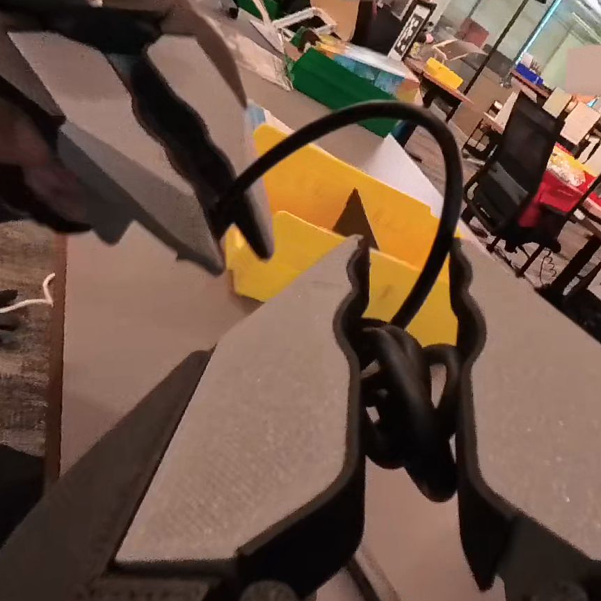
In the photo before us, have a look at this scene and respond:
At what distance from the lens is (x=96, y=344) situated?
1.395ft

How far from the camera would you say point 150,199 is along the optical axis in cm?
18.8

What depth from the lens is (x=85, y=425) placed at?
14.53 inches

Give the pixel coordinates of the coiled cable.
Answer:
[406, 409]

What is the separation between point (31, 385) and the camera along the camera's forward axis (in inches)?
53.07

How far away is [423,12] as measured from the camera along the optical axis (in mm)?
1959

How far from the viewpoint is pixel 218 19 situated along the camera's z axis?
4.766ft

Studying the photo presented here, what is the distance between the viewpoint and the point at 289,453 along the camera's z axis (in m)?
0.078
